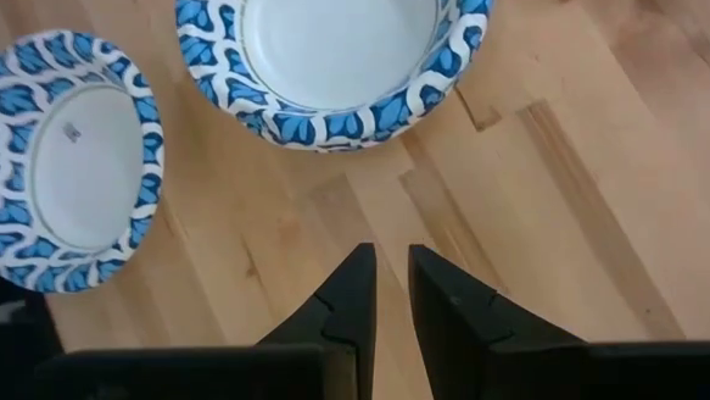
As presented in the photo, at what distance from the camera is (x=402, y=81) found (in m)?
0.22

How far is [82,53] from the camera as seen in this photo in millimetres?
275

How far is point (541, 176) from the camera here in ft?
0.77

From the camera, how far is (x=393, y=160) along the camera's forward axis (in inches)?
10.17

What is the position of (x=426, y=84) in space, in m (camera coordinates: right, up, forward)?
(0.035, 0.057, 0.193)

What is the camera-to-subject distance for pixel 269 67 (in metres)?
0.26

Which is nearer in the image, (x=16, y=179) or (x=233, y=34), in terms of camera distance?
(x=233, y=34)

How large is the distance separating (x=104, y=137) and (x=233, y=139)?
11.5 centimetres

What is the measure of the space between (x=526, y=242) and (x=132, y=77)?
0.893ft

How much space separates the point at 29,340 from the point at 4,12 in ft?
0.93

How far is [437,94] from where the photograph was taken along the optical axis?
0.20 meters

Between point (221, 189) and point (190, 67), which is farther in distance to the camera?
point (221, 189)

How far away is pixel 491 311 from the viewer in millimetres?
69

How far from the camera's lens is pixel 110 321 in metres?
0.32

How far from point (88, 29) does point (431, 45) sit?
0.29m

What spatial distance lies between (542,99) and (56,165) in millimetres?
371

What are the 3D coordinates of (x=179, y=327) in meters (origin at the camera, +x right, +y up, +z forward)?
(-0.130, -0.095, 0.299)

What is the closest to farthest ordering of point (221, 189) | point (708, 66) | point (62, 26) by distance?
point (708, 66) < point (221, 189) < point (62, 26)

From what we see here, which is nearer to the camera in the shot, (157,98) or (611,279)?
(611,279)

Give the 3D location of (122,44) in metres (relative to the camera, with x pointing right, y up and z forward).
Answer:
(-0.186, 0.125, 0.318)

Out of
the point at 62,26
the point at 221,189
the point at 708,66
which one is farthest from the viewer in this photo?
the point at 62,26

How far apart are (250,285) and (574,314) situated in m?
0.21

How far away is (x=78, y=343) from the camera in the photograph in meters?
0.32
